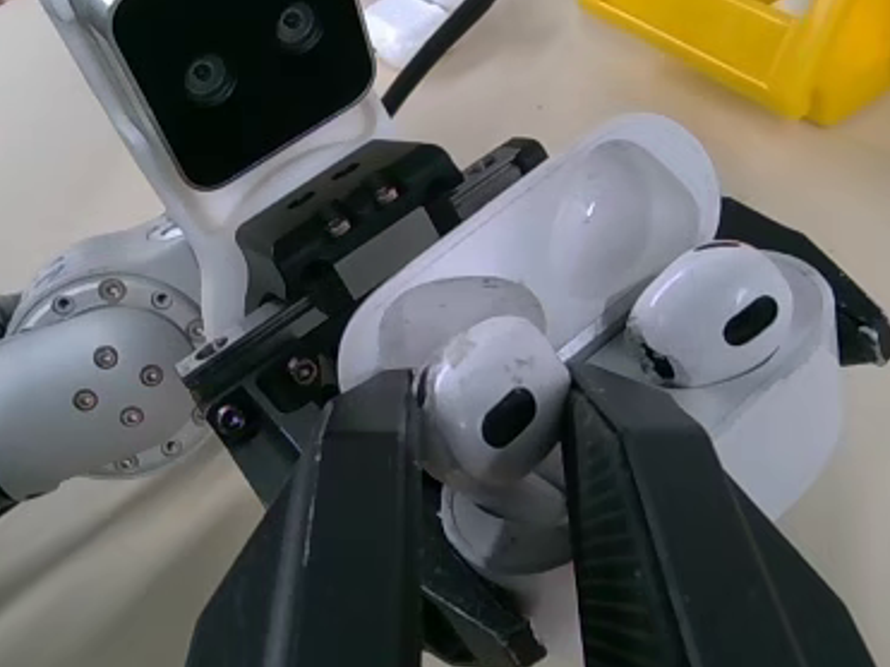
[request] What would you say the width of the earbud at (711, 320) is (centimetres)? Just the number.
[reply] 2
